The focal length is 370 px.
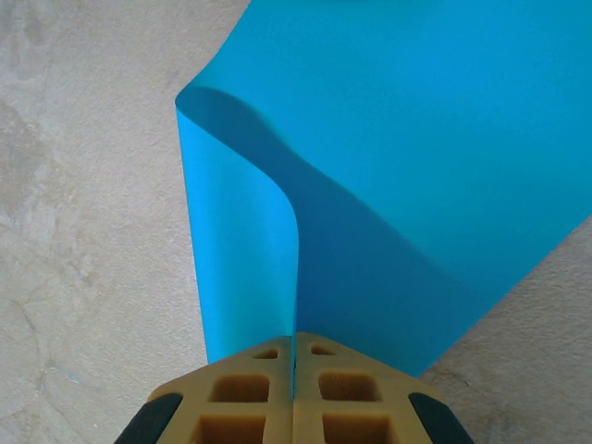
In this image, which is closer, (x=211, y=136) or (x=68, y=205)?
(x=211, y=136)

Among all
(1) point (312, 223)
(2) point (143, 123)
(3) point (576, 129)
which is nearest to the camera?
(3) point (576, 129)

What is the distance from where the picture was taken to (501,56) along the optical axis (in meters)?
0.075

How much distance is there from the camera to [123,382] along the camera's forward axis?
130mm

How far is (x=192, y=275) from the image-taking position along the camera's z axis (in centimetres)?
11.5

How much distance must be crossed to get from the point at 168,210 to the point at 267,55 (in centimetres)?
5.7

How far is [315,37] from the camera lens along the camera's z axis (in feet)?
0.301

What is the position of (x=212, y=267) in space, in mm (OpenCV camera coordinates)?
(-24, 14, 108)

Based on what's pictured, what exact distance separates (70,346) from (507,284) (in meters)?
0.152

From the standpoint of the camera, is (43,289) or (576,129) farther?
(43,289)

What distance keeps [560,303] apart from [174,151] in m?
0.110

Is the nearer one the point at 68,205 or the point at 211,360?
the point at 211,360

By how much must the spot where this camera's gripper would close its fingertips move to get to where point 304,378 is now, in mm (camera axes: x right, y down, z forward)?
(1, -4, -25)

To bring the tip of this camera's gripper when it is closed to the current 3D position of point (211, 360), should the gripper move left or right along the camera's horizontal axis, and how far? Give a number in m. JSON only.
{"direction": "left", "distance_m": 0.026}

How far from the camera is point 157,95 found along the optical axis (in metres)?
0.118

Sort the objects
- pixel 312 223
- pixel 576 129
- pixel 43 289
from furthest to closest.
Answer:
pixel 43 289, pixel 312 223, pixel 576 129

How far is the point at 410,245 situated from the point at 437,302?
14 millimetres

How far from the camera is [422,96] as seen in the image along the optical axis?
0.082m

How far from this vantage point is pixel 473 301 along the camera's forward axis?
8.0 centimetres

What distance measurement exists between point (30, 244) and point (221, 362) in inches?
4.76

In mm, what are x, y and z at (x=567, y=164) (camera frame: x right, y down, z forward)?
(54, -11, 72)

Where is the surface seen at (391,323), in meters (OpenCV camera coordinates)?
(0.024, 0.025, 0.087)

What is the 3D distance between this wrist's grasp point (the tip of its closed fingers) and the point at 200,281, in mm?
37

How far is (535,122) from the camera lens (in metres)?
0.073

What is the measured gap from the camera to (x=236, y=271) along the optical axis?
0.342ft

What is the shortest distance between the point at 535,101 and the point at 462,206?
25 millimetres

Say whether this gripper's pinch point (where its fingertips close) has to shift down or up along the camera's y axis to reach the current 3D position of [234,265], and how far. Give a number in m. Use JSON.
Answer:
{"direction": "up", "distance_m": 0.021}
